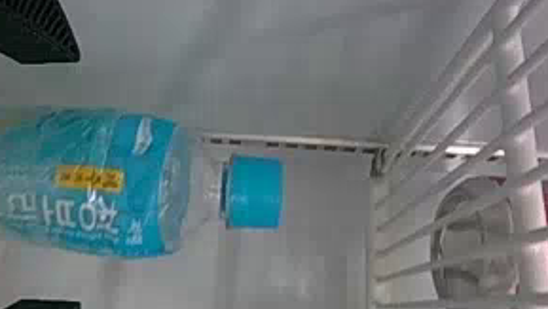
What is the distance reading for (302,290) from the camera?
12.18 inches

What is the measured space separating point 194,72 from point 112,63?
0.045 m

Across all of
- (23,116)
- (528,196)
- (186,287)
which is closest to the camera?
(528,196)

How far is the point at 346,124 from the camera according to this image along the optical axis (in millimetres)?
279

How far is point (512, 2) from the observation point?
0.153m

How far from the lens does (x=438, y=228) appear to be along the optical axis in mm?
190

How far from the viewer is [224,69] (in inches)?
8.81

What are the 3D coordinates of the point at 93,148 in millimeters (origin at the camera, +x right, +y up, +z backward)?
(-65, 2, -144)

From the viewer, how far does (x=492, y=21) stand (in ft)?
0.529

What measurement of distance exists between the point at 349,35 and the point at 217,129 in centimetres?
13.2

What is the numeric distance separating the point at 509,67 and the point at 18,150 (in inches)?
6.90

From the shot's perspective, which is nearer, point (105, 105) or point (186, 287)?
point (105, 105)

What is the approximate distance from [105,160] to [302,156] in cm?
19.9

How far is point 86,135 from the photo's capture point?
147 millimetres

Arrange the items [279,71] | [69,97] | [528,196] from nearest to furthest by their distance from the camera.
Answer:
[528,196]
[279,71]
[69,97]

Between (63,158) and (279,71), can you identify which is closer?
(63,158)

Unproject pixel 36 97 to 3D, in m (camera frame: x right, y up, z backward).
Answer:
(-0.158, 0.038, -0.262)

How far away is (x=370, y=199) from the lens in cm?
30.0

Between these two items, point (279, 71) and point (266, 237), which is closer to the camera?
point (279, 71)

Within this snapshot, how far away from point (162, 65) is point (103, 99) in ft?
0.218

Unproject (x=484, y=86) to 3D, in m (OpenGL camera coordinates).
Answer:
(0.112, 0.036, -0.235)

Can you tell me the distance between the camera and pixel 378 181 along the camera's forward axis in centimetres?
29.6

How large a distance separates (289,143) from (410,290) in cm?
13.5
